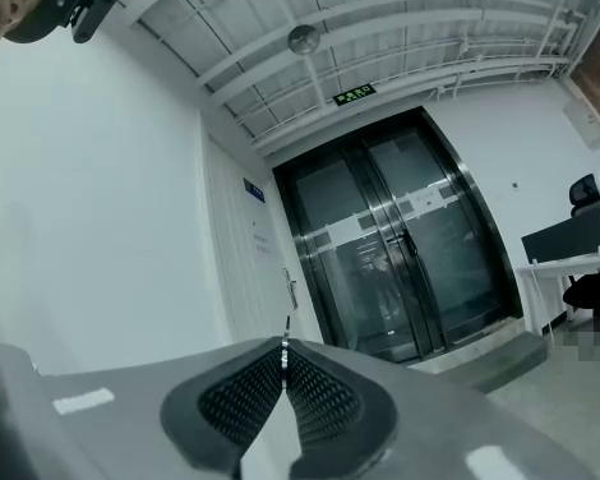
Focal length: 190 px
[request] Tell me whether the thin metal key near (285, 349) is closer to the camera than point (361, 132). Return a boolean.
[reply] true
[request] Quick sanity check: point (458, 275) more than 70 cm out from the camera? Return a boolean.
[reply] true
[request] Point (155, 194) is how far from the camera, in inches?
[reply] 22.2 in
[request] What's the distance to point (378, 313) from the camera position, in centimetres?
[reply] 165.0 cm
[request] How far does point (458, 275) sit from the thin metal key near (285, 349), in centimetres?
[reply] 201.4 cm
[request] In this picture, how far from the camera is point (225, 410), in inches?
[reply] 2.2 in
